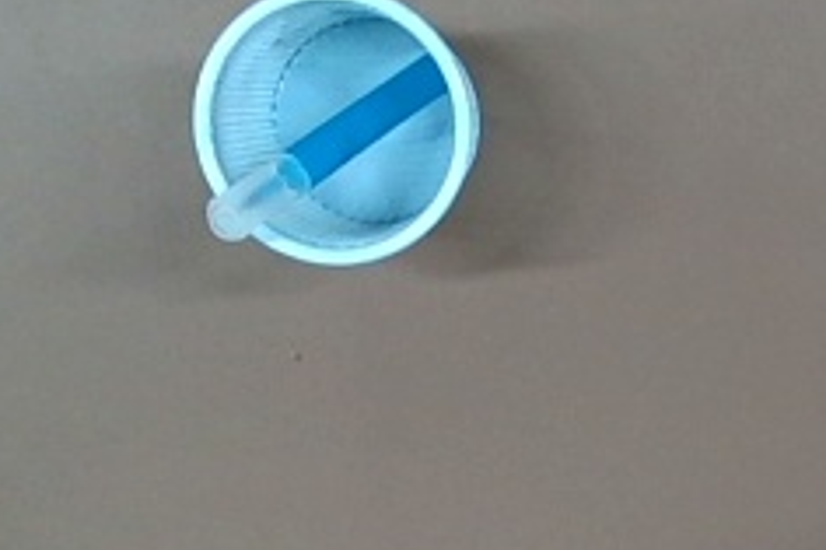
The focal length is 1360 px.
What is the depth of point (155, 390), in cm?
55.9
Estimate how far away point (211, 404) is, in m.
0.56
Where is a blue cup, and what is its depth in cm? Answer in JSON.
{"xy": [460, 106], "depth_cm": 44.8}
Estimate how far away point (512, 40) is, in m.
0.53
